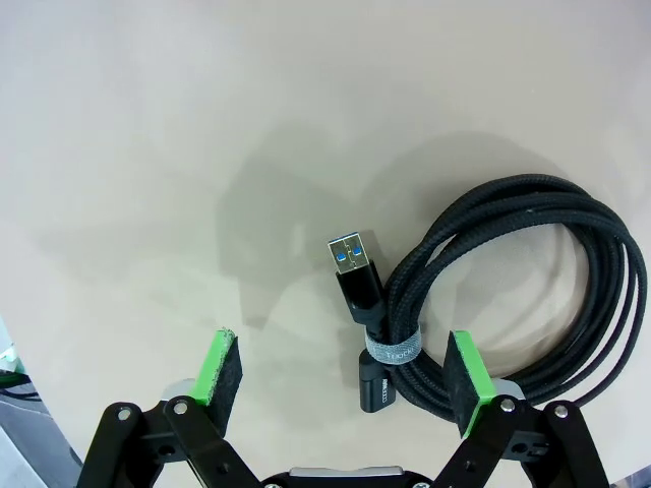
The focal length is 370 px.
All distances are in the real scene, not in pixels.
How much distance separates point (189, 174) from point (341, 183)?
0.199 ft

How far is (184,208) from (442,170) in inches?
4.12

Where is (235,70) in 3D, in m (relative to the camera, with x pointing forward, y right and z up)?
(0.125, -0.034, 0.069)

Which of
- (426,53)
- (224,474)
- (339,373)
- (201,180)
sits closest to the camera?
(224,474)

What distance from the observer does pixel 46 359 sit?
181 mm

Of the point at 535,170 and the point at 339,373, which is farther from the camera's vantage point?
the point at 339,373

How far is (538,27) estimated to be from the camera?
11.1 cm

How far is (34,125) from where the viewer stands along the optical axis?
13.2 centimetres

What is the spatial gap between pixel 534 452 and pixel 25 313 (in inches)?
10.26

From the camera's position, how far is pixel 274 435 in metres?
0.19

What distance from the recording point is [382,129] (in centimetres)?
13.1

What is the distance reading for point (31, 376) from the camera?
0.623 ft

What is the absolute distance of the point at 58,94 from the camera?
12.7 centimetres

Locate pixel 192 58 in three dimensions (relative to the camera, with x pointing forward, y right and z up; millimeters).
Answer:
(123, -51, 76)

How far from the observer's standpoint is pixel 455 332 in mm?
130

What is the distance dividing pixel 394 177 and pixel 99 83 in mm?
132

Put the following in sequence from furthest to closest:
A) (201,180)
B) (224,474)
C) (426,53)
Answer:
(201,180), (426,53), (224,474)

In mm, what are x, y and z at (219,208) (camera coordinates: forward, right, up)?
(143, -42, 18)

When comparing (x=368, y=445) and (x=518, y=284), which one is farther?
(x=368, y=445)

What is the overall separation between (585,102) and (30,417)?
240.4 centimetres

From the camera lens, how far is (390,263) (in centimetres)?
14.8

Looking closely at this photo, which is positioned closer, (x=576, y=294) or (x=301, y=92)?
(x=301, y=92)

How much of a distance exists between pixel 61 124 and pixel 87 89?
22 millimetres
